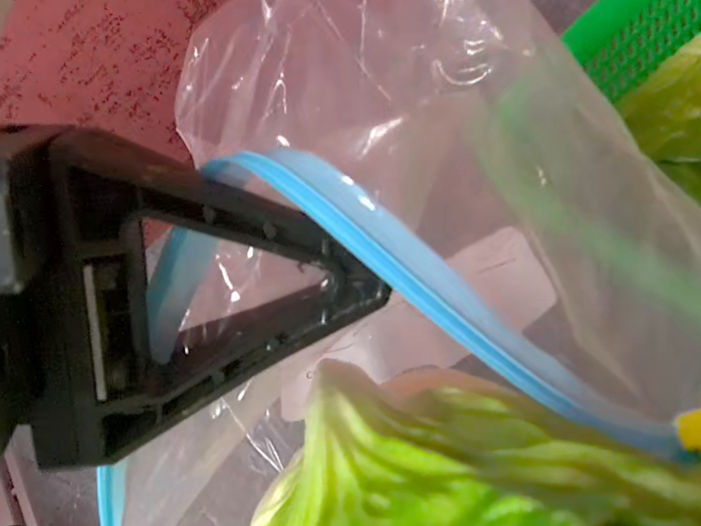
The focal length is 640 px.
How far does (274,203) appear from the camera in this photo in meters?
0.147

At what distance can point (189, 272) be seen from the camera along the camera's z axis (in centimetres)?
14.8

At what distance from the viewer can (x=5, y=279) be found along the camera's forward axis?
97 millimetres

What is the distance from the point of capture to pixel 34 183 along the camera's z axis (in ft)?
0.356

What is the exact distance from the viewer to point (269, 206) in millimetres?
146

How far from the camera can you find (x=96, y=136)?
0.138m
